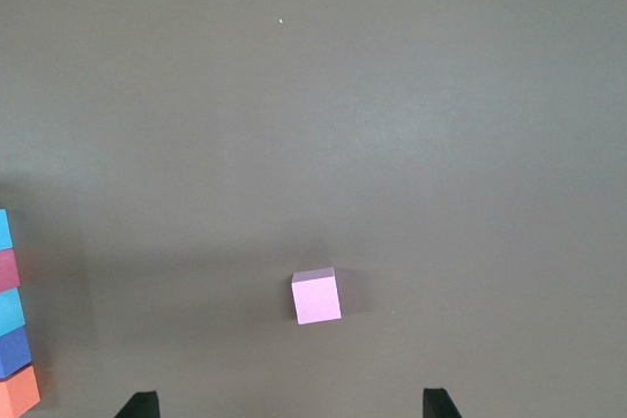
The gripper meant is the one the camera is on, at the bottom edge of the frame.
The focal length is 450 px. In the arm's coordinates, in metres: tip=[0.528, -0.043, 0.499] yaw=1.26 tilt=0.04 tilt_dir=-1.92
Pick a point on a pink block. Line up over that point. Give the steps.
Pink block: pixel (314, 285)
Going straight down, the gripper lands at: (323, 236)
Gap right in the image: about -0.010 m
Gap up in the image: about -0.059 m
Image right, in the arm's axes = (cos(yaw), sin(yaw)) = (cos(1.26), sin(1.26)) = (0.306, 0.952)
Image up, in the arm's axes = (-sin(yaw), cos(yaw)) = (-0.952, 0.306)
Move = gap right * image right + gap up * image up = -0.010 * (0.306, 0.952) + (-0.059) * (-0.952, 0.306) = (0.053, -0.028) m
Goal = tip + move = (0.528, -0.043) + (0.053, -0.028) = (0.581, -0.071) m
Length of the move = sqrt(0.053^2 + (-0.028)^2) = 0.060 m
Already lined up (within 0.02 m)? 0.060 >= 0.02, so no
